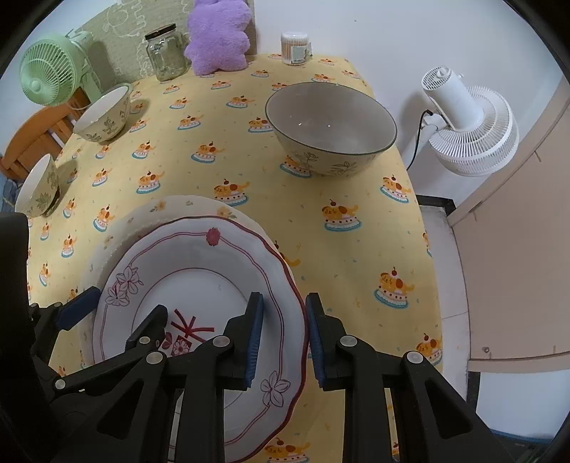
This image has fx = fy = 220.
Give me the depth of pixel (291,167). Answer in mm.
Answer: 233mm
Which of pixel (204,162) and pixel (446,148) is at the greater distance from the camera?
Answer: Pixel (446,148)
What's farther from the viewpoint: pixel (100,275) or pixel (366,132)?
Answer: Pixel (366,132)
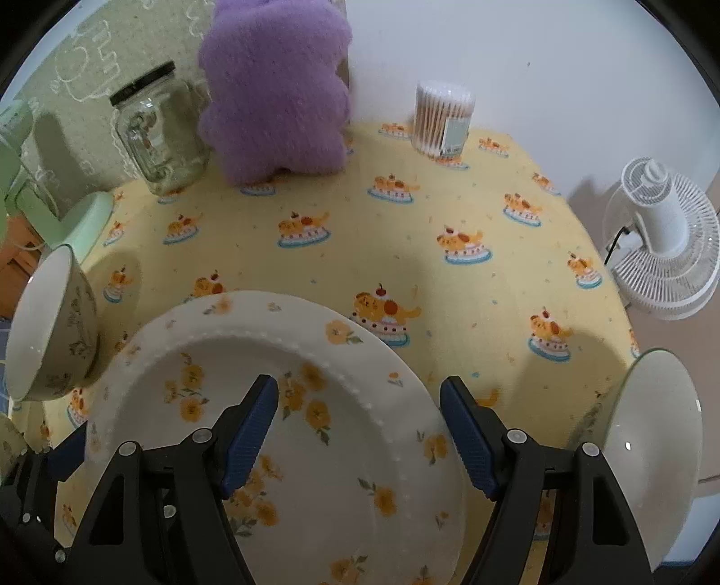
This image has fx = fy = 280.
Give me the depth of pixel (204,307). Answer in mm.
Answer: 131mm
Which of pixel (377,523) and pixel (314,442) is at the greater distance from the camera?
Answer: Pixel (314,442)
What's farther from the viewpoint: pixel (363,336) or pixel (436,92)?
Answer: Pixel (436,92)
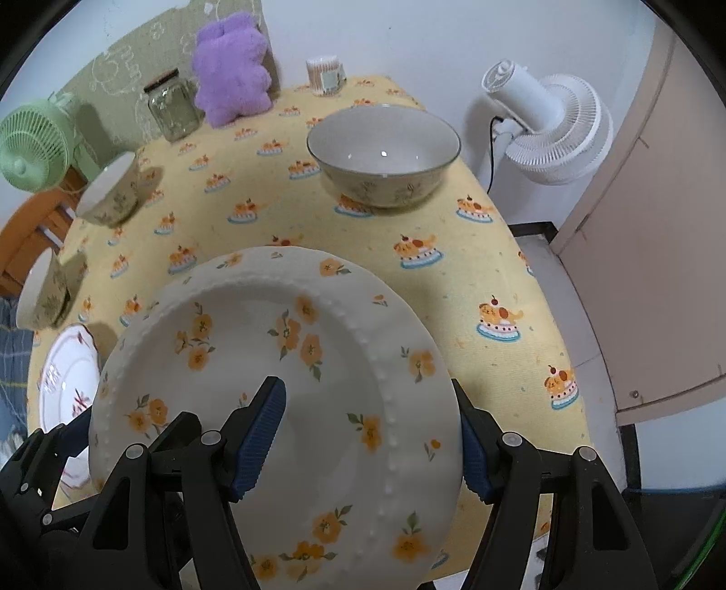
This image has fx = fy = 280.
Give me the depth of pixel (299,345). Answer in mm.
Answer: 132mm
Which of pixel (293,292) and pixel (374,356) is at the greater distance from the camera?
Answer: Pixel (293,292)
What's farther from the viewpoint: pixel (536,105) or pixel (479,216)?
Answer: Pixel (536,105)
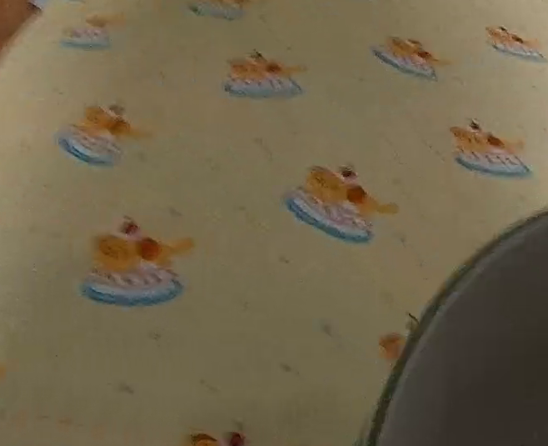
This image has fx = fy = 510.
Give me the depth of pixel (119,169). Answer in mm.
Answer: 216mm
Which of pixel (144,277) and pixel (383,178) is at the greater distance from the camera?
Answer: Pixel (383,178)
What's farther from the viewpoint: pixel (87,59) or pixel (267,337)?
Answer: Pixel (87,59)
